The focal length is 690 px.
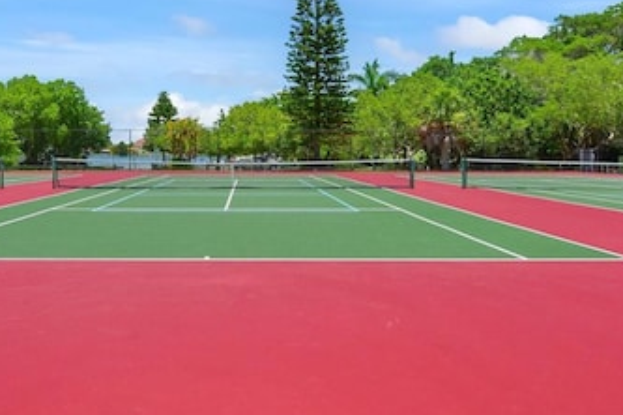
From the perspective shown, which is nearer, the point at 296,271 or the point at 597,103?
the point at 296,271

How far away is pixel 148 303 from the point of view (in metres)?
6.52

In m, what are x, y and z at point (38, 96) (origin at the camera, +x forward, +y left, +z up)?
(69.23, 28.59, 11.59)

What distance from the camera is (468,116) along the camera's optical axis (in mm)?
46573

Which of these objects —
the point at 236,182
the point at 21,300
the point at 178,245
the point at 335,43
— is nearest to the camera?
the point at 21,300

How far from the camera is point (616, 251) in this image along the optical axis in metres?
10.3

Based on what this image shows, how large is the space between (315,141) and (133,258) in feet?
142

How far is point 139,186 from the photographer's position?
2675cm

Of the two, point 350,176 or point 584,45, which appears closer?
point 350,176

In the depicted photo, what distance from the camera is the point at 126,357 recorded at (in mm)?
4900

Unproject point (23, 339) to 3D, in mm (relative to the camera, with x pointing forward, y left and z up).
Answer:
(5289, 2242, -1025)

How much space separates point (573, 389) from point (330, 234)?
24.3 feet

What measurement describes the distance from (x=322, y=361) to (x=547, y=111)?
4567 cm

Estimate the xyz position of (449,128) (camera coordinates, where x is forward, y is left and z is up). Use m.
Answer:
(46.55, -9.10, 5.35)

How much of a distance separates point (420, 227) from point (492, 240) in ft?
6.58

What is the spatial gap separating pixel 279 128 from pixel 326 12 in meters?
18.2

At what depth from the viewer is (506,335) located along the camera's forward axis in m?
5.73

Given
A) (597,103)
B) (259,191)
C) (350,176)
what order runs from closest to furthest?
1. (259,191)
2. (350,176)
3. (597,103)

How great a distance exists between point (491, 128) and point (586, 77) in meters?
6.57

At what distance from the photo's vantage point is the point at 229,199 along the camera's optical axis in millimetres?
19982

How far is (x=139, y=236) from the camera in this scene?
11.3 m

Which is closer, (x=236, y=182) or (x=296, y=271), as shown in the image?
(x=296, y=271)

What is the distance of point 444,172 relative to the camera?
147 ft
